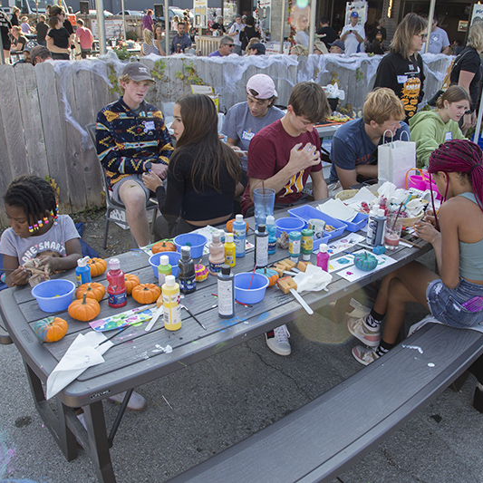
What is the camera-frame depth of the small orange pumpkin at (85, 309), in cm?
179.4
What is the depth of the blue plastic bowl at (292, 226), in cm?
260.9
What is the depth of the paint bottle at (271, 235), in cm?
232.1
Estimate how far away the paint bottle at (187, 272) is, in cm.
197.9
